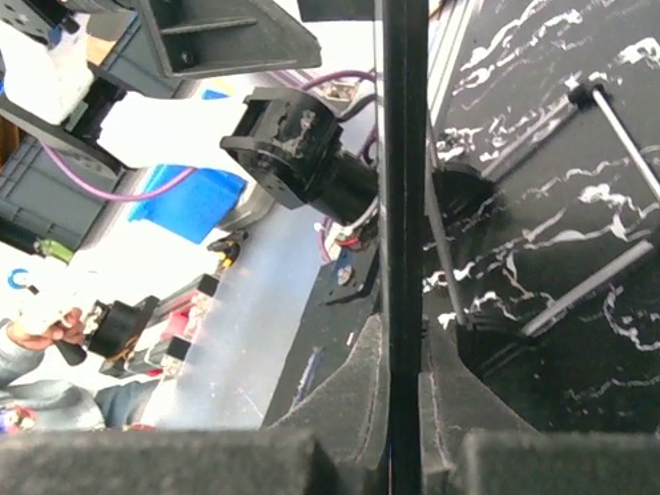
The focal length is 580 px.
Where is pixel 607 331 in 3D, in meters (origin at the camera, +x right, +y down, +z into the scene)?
(0.129, 0.039, 0.252)

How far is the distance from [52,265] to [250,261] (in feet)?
5.530

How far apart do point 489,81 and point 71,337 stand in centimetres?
90.1

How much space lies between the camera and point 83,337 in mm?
1127

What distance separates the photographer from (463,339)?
0.340 metres

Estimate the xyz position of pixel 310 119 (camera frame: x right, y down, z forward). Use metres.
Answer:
(-0.014, -0.105, 0.483)

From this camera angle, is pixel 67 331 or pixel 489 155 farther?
pixel 67 331

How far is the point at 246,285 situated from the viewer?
0.804 m

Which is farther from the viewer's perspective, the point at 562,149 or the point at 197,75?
the point at 562,149

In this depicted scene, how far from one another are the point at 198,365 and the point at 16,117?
36.8cm

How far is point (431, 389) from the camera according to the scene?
0.093 m

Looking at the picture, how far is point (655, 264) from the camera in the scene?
24.6 centimetres

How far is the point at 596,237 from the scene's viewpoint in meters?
0.287

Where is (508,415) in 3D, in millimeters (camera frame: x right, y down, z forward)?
(26, 25, 81)

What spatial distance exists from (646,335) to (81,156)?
1.917ft

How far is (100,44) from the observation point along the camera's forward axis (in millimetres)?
2502

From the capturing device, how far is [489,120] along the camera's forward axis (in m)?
0.457

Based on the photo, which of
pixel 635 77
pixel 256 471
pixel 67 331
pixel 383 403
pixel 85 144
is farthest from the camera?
pixel 67 331

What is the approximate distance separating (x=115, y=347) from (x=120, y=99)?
64.4 cm

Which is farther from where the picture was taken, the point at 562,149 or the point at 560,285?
the point at 562,149

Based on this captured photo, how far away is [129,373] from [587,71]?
3.214ft

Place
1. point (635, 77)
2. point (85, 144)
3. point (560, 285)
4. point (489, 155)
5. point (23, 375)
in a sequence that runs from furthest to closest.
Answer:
point (23, 375) → point (85, 144) → point (489, 155) → point (635, 77) → point (560, 285)

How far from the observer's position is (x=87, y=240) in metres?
2.288
